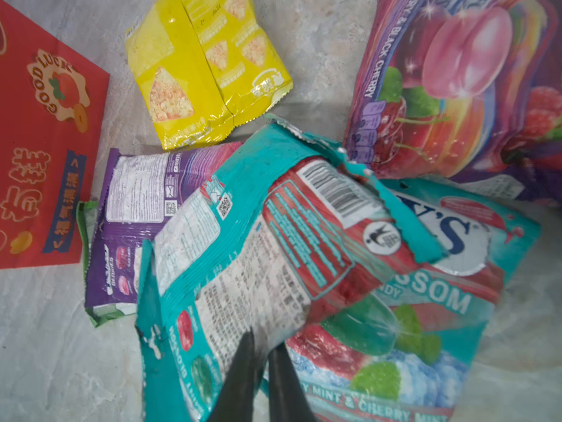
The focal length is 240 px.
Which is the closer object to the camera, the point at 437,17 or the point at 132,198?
the point at 437,17

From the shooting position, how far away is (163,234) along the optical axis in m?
0.155

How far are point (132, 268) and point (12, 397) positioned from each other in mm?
292

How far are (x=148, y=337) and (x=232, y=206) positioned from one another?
0.089m

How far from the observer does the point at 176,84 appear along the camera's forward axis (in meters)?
0.194

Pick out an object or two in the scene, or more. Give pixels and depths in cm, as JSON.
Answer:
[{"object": "crumpled teal packet", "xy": [251, 237], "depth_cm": 10.8}]

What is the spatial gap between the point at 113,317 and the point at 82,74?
232 millimetres

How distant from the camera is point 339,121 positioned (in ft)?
0.586

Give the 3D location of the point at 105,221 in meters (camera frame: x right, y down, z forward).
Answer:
(-0.155, 0.009, 0.196)

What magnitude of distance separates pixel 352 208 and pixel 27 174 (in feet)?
0.860

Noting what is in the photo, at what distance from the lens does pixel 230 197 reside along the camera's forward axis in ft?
0.416

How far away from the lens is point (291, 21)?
196mm

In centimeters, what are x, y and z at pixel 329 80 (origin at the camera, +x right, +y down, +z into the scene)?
(3.6, -9.3, 18.3)

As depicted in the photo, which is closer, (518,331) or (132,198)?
(518,331)

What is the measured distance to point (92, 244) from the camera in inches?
7.74

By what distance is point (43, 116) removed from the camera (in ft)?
0.614

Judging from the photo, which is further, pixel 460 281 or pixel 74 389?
pixel 74 389

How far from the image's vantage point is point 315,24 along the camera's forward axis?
0.624 ft
